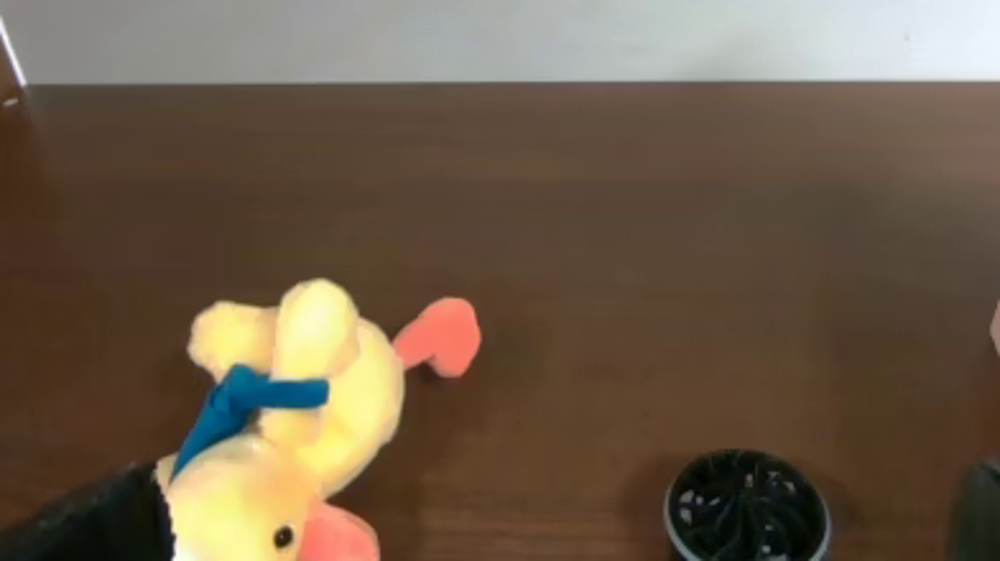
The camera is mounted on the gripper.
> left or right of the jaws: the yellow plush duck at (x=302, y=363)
left
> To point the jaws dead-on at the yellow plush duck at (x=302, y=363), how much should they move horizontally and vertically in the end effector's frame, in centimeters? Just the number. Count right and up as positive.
[-8.8, -9.4]
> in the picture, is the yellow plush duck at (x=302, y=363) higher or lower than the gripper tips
higher
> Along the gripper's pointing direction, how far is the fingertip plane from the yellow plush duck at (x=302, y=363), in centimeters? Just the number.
15.6
